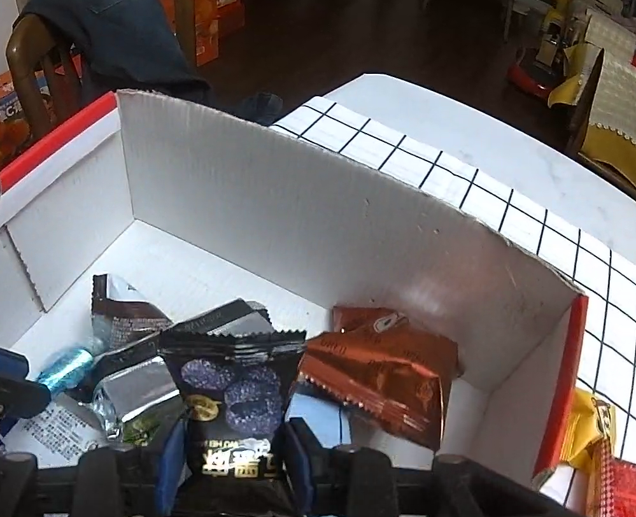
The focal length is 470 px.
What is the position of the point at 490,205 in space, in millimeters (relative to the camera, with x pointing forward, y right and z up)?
(393, 150, 48)

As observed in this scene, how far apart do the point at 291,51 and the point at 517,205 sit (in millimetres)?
1917

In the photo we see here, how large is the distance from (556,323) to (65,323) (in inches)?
10.76

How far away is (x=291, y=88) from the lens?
1831mm

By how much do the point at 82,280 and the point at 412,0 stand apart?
131.17 inches

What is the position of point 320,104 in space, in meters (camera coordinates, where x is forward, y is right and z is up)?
(0.452, 0.006, 0.152)

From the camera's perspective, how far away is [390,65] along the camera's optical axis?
2.109m

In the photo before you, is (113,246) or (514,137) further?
(514,137)

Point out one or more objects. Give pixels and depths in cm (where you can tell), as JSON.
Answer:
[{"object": "black snack packet", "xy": [234, 387], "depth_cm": 13.5}, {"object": "red packet", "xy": [635, 495]}, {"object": "yellow packet", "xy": [591, 425], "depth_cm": 24.1}]

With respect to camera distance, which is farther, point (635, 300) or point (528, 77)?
point (528, 77)

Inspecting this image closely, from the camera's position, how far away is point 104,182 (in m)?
0.268

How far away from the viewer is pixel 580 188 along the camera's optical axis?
445mm

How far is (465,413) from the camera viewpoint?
10.18 inches

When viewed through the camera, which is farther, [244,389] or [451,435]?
[451,435]

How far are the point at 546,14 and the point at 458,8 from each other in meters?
1.031

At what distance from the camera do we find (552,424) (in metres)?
0.155

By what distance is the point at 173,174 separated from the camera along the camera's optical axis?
10.78 inches

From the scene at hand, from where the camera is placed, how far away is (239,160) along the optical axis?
24.7cm
